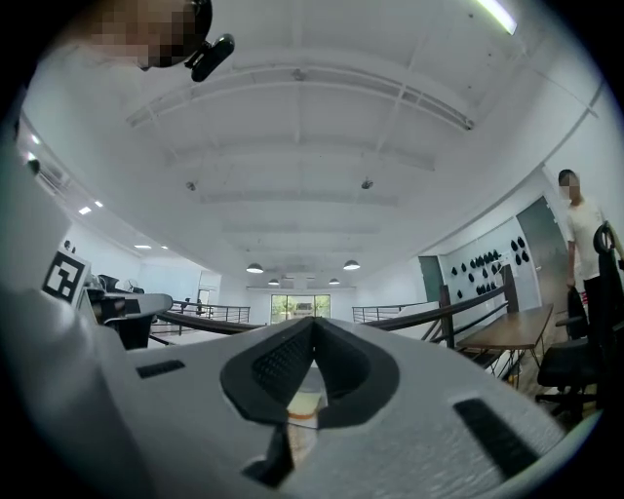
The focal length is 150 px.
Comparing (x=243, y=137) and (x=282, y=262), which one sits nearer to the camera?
(x=243, y=137)

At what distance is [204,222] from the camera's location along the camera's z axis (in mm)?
4050

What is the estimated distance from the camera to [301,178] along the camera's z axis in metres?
2.971

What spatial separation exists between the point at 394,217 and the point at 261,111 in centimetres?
415.9

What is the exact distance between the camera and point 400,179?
2922 millimetres

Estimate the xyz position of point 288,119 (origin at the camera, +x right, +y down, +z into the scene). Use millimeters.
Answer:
(-383, -1924, 1833)

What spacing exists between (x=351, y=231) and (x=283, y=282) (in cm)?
438.1

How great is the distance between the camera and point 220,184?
9.766ft

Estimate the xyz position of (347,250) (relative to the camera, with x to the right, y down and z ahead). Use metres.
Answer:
(1.376, 0.235, 5.792)

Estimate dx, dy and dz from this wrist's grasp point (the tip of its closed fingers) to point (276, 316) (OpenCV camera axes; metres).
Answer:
(-1.778, 3.411, 6.531)

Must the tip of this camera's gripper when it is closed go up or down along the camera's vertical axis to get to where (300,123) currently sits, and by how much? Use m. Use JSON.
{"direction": "up", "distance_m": 1.951}

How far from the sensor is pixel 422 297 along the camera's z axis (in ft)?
11.246

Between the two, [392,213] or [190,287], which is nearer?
[392,213]

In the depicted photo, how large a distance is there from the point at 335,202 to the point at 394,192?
1517mm

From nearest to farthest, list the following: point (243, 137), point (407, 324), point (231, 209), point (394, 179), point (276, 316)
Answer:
point (407, 324) < point (243, 137) < point (394, 179) < point (231, 209) < point (276, 316)

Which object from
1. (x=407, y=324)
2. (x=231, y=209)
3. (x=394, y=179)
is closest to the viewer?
(x=407, y=324)

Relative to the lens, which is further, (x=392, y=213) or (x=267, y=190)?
(x=392, y=213)

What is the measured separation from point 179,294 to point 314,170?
6.644 m

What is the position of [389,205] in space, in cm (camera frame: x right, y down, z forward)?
(207.4, -108.7, 367.3)

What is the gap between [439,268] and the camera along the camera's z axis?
12.592 feet

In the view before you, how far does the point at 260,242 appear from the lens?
5.302m

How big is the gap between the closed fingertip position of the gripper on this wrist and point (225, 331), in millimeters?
1060

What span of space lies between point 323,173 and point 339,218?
5.589 ft

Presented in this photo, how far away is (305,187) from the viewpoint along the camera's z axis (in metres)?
3.296

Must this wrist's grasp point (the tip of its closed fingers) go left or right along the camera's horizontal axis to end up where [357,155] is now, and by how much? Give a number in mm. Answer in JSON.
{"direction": "right", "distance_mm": 784}

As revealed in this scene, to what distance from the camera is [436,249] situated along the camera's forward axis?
370.3cm

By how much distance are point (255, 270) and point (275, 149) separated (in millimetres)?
3336
